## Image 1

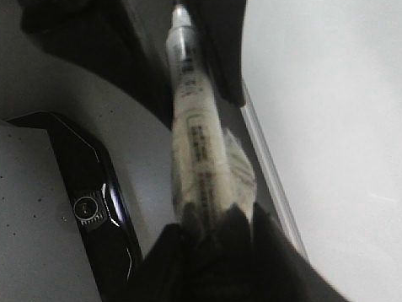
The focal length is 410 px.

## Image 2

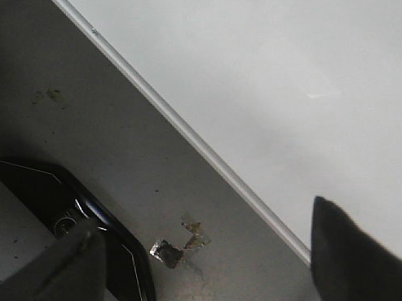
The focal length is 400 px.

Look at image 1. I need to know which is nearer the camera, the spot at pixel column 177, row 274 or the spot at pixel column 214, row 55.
The spot at pixel column 177, row 274.
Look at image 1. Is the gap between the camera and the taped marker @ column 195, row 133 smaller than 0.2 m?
yep
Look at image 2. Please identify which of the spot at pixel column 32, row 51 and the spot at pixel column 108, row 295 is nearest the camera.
The spot at pixel column 108, row 295, I think.
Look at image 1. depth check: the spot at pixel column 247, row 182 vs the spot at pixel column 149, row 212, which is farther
My answer is the spot at pixel column 149, row 212.
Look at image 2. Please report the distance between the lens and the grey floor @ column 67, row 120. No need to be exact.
The depth is 1.09 m.
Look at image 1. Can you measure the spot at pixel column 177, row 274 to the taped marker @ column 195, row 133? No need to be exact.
Approximately 0.05 m.
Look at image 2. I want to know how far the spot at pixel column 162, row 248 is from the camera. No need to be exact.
The camera is 1.05 m from the spot at pixel column 162, row 248.
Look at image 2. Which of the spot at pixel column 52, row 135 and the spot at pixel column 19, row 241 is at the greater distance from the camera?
The spot at pixel column 52, row 135 is further away.
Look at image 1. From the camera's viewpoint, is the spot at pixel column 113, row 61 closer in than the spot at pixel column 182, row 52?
yep
